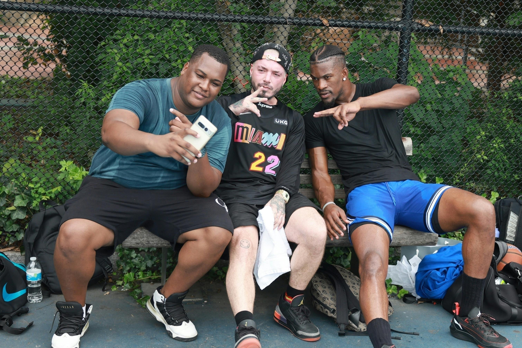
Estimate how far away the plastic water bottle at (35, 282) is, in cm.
346.3
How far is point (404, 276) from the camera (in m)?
4.004
